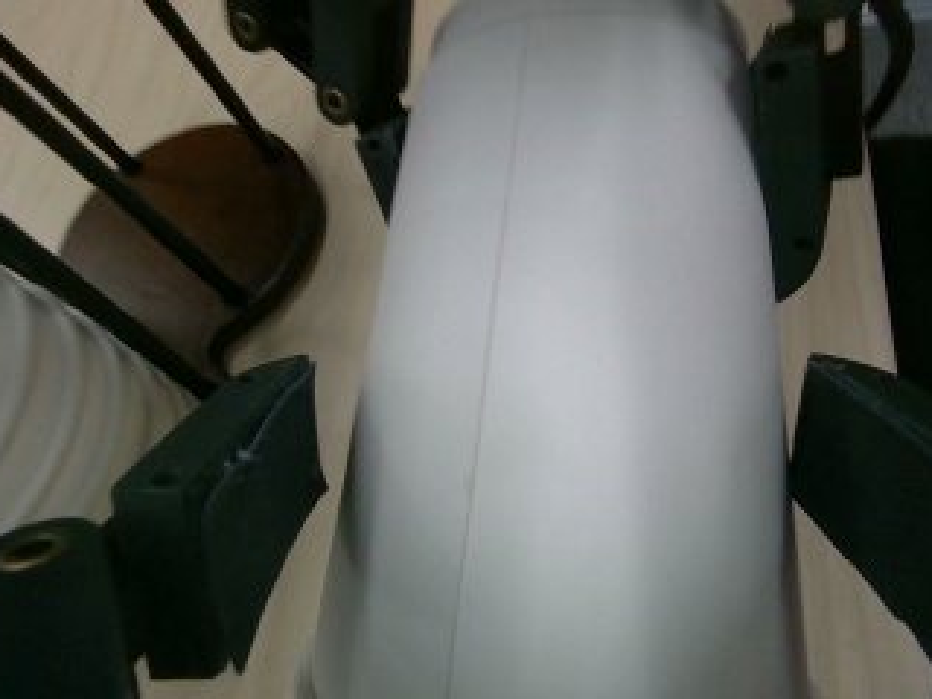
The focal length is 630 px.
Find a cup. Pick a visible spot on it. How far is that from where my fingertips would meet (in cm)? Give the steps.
Where the fingertips would meet: pixel (546, 391), depth: about 11.4 cm
Cup: pixel (575, 362), depth: about 7.4 cm
Forward = object depth - fingertip depth = 7.4 - 11.4 = -4.0 cm
Right of the fingertips: about 0.0 cm
Down from the fingertips: about -0.6 cm
Straight-line distance = sqrt(forward^2 + right^2 + down^2) = sqrt((-4.0)^2 + 0.0^2 + (-0.6)^2) = 4.0 cm
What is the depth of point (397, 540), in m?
0.072
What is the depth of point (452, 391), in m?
0.076
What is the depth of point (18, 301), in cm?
14.3
